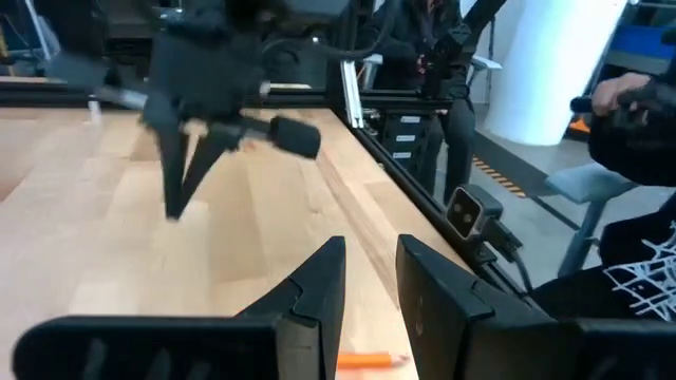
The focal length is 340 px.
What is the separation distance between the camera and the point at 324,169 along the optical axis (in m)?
0.47

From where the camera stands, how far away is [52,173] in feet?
1.26

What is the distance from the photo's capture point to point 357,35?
63.1 centimetres

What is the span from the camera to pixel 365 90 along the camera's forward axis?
73.6 centimetres

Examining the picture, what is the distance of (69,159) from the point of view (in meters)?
0.41

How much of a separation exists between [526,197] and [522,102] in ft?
3.43

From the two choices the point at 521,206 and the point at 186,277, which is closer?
the point at 186,277

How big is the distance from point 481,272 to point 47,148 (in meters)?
0.54

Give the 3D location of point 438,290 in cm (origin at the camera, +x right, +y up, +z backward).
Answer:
(2.0, -2.0, -7.1)

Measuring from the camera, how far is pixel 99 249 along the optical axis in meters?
0.29

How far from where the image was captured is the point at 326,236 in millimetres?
343

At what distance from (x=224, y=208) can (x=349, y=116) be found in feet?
1.09

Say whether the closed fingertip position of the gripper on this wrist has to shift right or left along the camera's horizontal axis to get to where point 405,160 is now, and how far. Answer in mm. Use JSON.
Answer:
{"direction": "right", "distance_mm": 139}

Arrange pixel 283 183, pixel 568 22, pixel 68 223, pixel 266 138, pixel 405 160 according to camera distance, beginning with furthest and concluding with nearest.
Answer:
pixel 568 22 > pixel 405 160 > pixel 283 183 > pixel 68 223 > pixel 266 138

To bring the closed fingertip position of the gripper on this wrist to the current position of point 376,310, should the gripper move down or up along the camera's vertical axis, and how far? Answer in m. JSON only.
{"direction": "down", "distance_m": 0.074}

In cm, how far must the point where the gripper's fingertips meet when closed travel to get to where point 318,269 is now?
3.4

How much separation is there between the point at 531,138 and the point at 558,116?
0.875 ft

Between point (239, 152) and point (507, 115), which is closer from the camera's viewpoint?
point (239, 152)

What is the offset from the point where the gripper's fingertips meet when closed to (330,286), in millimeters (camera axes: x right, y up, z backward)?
(-12, 0, 39)

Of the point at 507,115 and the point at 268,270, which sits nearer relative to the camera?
the point at 268,270

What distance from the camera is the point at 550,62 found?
266.6cm

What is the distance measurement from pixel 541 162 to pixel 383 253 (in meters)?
2.83

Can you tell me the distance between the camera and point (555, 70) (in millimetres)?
2683

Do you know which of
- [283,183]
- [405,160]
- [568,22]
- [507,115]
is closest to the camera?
[283,183]

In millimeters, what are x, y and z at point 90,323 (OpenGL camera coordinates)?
(-26, -13, -35)

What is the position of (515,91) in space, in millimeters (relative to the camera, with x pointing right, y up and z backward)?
(1468, 862, -2855)

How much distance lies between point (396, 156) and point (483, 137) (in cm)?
262.1
